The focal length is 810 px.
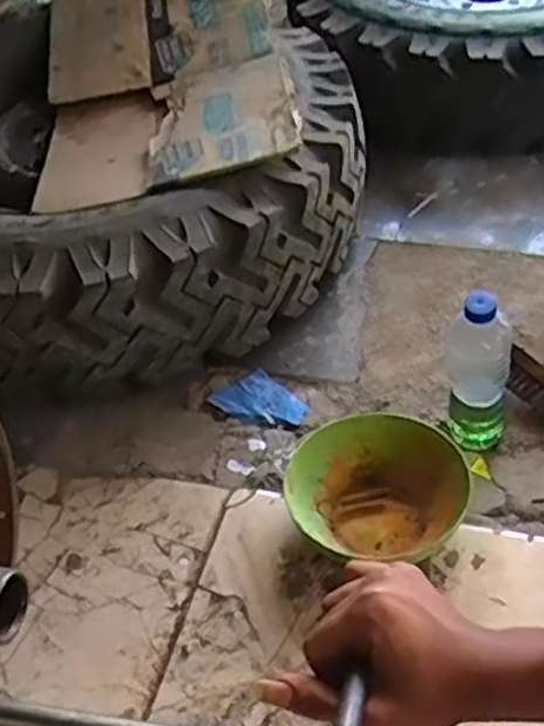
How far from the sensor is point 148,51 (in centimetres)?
121.0

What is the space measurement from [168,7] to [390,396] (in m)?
0.686

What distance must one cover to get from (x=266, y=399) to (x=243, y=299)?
0.133 metres

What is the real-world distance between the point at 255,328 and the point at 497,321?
338mm

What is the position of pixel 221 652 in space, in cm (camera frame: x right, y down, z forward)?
(-5.1, 28.9, 79.2)

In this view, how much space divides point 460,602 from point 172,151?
2.090 ft

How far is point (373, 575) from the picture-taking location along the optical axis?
433 mm

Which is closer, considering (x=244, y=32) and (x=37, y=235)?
(x=37, y=235)

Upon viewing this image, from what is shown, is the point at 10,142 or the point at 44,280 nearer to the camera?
the point at 44,280

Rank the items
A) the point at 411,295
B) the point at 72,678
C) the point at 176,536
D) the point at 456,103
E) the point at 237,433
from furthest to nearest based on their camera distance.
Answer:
the point at 456,103 → the point at 411,295 → the point at 237,433 → the point at 176,536 → the point at 72,678

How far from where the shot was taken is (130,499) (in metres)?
0.945

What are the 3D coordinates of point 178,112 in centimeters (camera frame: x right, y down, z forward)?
(-12.1, -32.5, 111.0)

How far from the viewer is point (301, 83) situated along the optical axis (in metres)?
1.114

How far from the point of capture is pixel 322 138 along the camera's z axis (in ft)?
3.429

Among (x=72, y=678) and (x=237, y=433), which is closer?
(x=72, y=678)

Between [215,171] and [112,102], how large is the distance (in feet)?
0.949

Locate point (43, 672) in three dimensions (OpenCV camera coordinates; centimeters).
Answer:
(-22.9, 30.9, 79.6)

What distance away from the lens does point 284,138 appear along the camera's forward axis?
3.252 ft

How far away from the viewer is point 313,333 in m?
1.102

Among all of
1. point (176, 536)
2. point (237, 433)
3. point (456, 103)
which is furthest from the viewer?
point (456, 103)

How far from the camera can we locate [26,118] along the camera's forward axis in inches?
46.59

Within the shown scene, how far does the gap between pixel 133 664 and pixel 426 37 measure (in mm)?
982

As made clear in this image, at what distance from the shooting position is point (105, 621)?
83.2 cm
